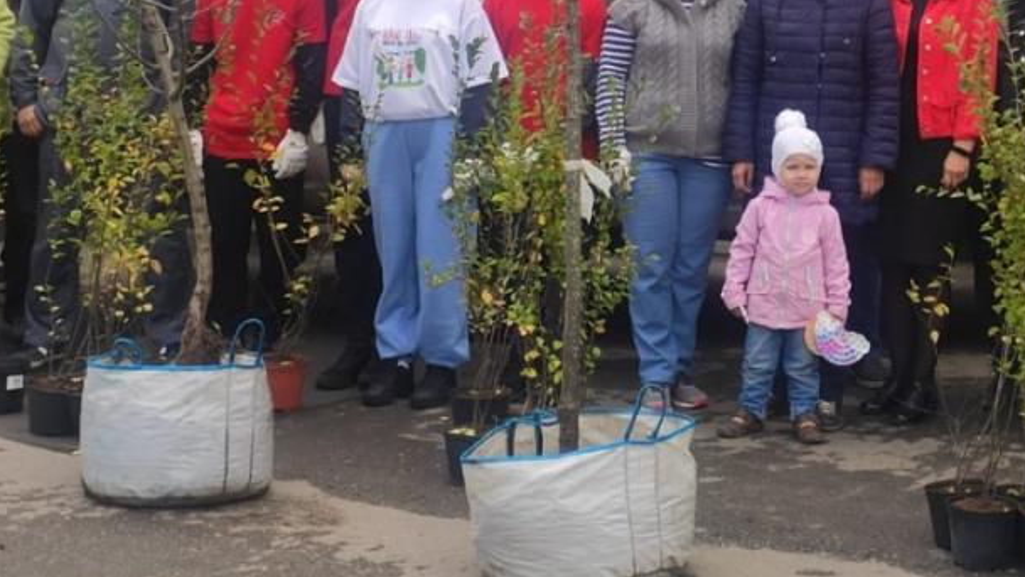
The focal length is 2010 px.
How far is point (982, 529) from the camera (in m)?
5.578
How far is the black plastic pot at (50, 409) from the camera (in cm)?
701.6
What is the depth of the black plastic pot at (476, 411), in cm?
675.0
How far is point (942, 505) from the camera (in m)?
5.762
